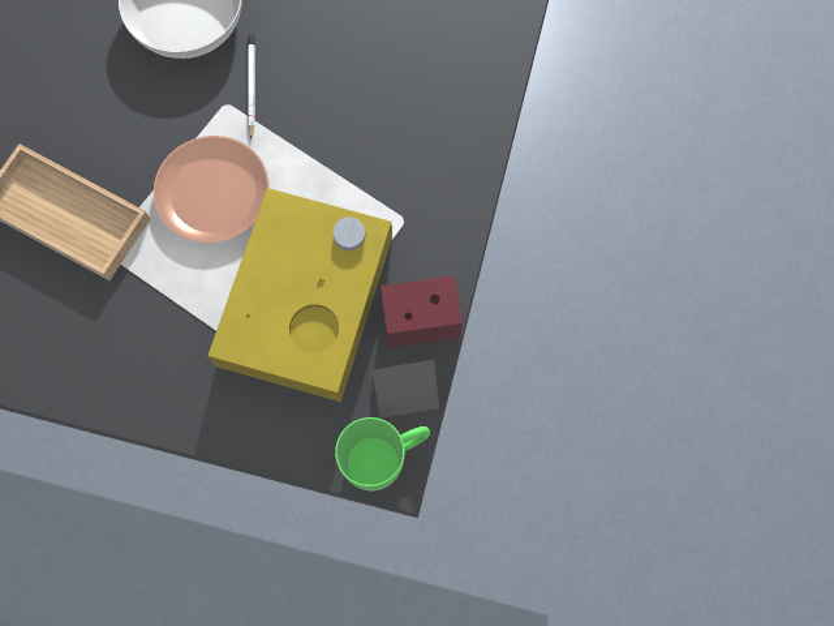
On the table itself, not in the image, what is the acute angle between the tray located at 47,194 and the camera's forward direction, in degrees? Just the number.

62

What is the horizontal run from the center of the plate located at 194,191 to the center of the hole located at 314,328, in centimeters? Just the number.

22

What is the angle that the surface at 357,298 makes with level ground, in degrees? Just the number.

1

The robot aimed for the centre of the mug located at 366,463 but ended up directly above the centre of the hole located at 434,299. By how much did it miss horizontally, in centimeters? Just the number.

18

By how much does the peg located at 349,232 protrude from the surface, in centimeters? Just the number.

1

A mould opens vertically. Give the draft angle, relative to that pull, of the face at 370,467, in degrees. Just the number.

90

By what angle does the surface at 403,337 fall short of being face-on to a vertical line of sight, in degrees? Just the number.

89

